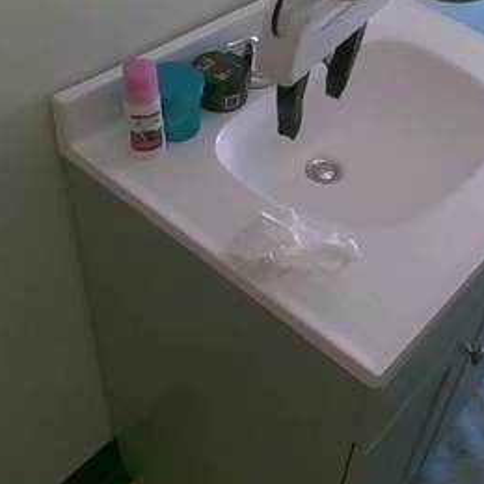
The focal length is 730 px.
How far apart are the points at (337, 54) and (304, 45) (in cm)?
14.1
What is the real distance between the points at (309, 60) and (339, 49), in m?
0.113
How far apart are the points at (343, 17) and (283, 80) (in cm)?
9.2
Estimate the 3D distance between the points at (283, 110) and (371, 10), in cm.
13.1
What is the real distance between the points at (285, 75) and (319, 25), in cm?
5.5
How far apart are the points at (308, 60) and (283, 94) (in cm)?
5.7
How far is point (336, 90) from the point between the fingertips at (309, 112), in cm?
4.1
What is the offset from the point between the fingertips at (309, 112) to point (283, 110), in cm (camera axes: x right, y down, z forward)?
-2.1, 0.3, -6.0
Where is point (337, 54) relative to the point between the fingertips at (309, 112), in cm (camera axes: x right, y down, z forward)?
2.9, -5.8, -0.8
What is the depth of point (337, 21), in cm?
64.7
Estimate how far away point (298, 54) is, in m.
0.606
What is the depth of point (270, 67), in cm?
60.5
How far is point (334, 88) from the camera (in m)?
0.772
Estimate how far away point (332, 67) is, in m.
0.758
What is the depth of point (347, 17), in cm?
66.3
